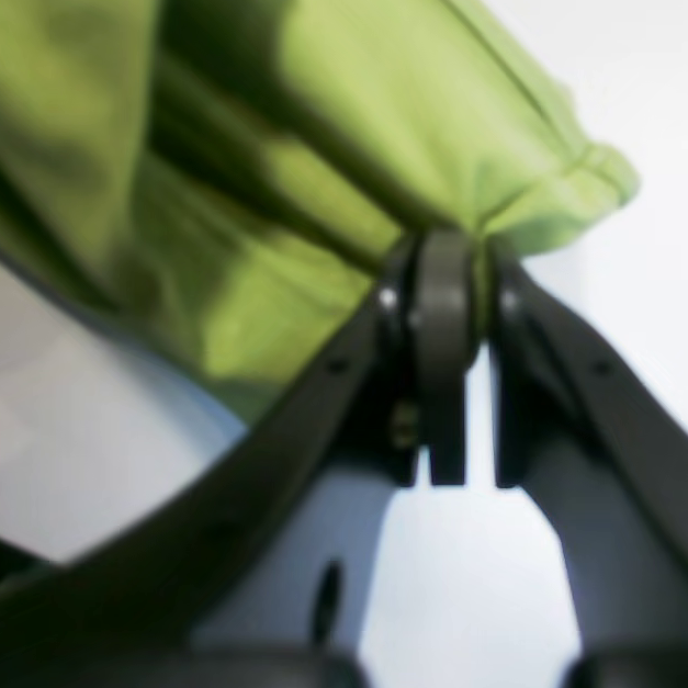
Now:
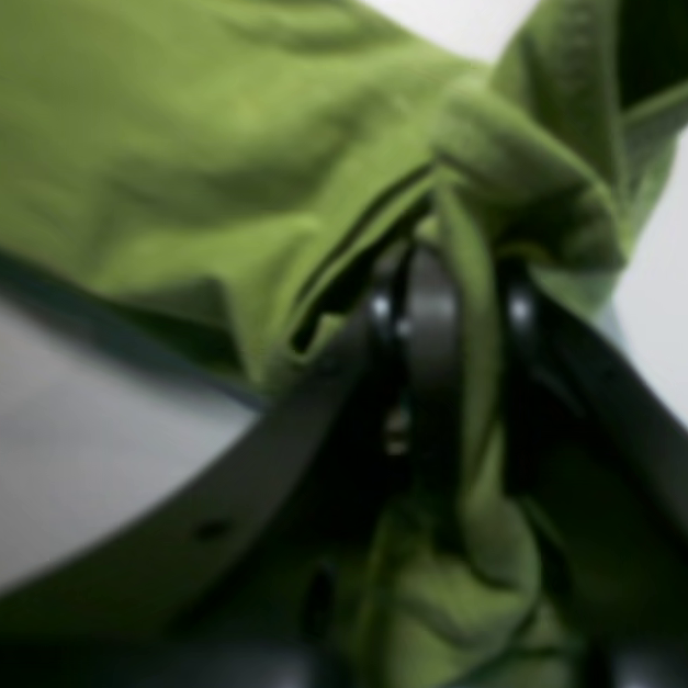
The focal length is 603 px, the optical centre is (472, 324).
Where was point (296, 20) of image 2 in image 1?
out of view
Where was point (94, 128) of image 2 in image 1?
out of view
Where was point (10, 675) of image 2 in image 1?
on the gripper
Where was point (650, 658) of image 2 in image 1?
on the gripper
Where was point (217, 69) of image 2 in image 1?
out of view
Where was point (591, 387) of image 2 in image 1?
on the gripper
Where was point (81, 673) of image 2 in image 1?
on the gripper
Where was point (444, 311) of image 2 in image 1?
moved
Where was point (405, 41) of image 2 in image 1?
out of view
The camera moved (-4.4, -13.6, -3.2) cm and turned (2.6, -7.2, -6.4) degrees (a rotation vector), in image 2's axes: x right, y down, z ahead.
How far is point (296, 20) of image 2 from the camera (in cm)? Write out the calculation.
Same point in image 1: out of view, so can't triangulate
Estimated depth ≈ 19.7 cm
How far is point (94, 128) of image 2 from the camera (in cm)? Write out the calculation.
Same point in image 1: out of view, so can't triangulate
Estimated depth ≈ 18.5 cm
